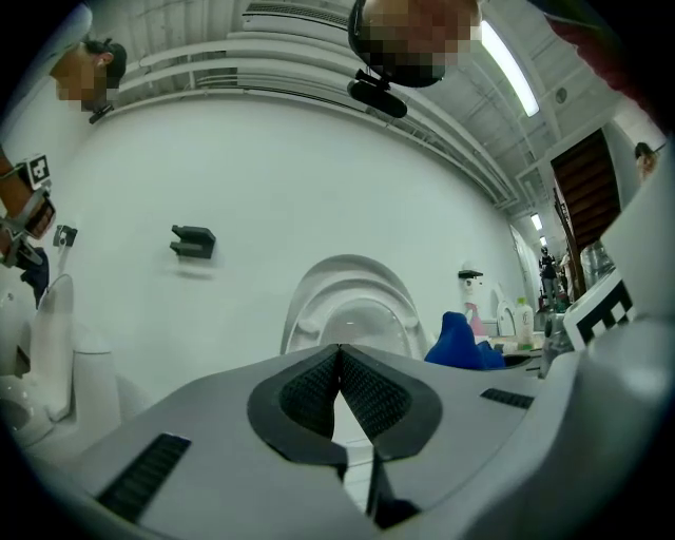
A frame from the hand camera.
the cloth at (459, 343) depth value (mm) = 133
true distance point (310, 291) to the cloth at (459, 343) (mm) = 348
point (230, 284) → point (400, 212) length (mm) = 1123
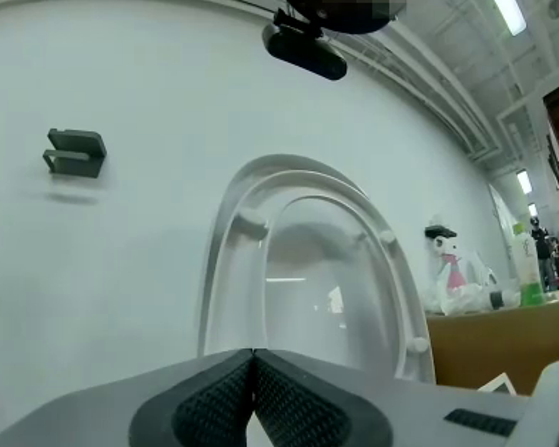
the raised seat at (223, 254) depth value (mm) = 270
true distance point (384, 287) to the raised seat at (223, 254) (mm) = 320
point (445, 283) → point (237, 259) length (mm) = 799
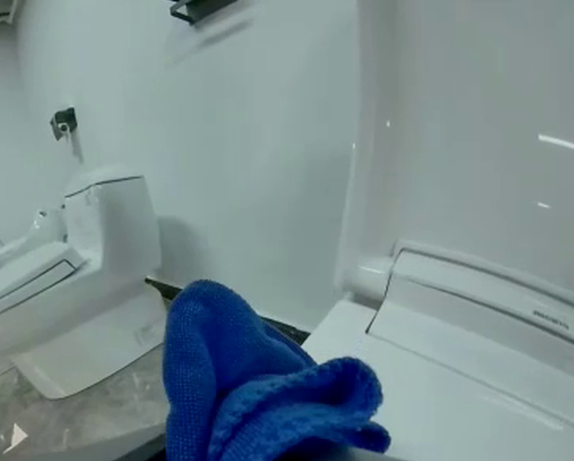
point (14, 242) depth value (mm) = 1023
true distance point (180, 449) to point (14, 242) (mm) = 2116
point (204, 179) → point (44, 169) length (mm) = 1931
